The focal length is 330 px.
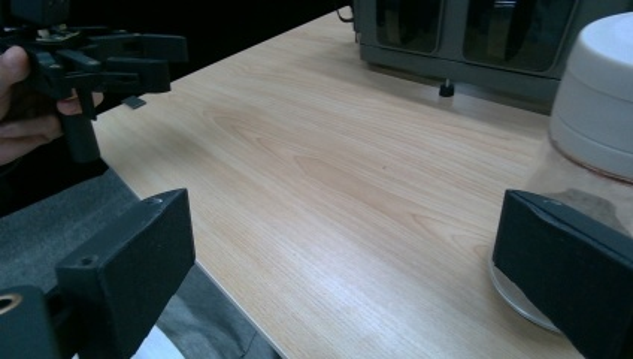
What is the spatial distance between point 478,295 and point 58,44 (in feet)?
1.285

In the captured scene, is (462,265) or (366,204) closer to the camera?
(462,265)

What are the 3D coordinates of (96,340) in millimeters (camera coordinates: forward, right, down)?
(62, -42, 31)

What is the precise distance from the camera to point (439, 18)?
1.027 ft

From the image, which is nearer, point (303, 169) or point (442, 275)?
point (442, 275)

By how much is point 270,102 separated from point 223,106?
0.071m

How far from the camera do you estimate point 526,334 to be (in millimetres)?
168

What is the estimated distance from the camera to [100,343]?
0.062 metres

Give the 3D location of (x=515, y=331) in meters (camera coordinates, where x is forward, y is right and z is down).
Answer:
(0.169, 0.105, 0.079)

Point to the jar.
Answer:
[596,96]

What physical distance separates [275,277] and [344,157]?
0.474 feet

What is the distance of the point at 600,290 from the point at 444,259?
153 mm

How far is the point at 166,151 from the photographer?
15.29 inches

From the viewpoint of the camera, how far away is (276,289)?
0.707 feet

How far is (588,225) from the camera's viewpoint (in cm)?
7.2

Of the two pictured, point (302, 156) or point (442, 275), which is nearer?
point (442, 275)

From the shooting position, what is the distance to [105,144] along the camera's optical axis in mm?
428

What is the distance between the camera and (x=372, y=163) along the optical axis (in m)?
0.306
